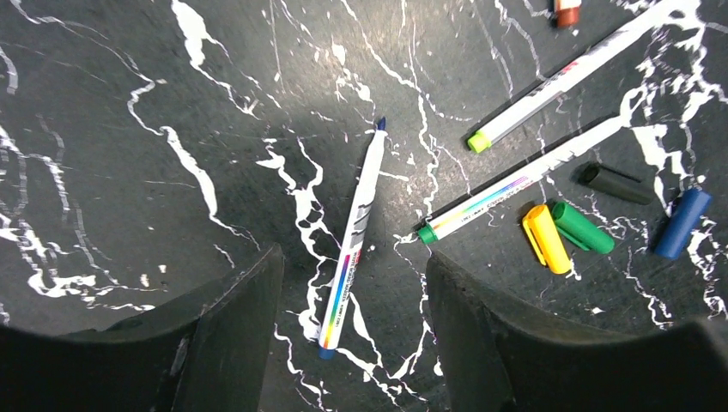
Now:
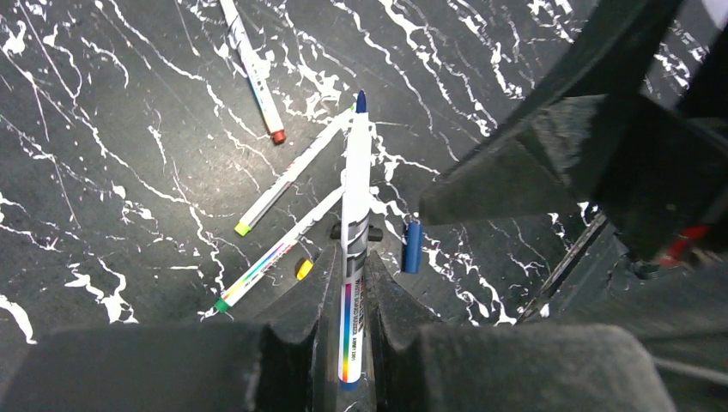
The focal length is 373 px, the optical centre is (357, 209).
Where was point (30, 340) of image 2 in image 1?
[213, 217]
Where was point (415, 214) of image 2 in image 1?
[701, 178]
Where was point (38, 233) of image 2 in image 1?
[237, 89]
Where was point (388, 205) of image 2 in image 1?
[669, 156]
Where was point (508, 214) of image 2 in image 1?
out of view
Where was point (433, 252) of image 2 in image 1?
[699, 236]
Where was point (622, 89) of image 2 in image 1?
moved
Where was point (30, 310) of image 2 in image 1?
[217, 182]
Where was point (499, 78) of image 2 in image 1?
out of view
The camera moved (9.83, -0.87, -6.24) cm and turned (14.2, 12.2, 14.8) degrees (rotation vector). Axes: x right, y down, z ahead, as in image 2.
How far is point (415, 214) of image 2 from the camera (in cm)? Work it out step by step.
In image 1: (701, 178)
Lens distortion: small
Corrected for the turn = (701, 178) rotated by (-14.2, -12.2, -14.8) degrees = (569, 204)
Shift in x = 569 - 415 = 154 px
Pixels from centre = 569 - 357 = 212 px
Depth = (focal length * move right - pixels from centre * move ahead) / shift = (373 * 9.83 - 212 * (-6.24)) / 154 = (3666.59 - (-1322.88)) / 154 = 4989.47 / 154 = 32.4 cm
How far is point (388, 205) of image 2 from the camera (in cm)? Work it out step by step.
In image 1: (669, 156)
Lens distortion: small
Corrected for the turn = (669, 156) rotated by (-14.2, -12.2, -14.8) degrees = (539, 192)
Shift in x = 539 - 388 = 151 px
Pixels from centre = 539 - 357 = 182 px
Depth = (focal length * move right - pixels from centre * move ahead) / shift = (373 * 9.83 - 182 * (-6.24)) / 151 = (3666.59 - (-1135.68)) / 151 = 4802.27 / 151 = 31.8 cm
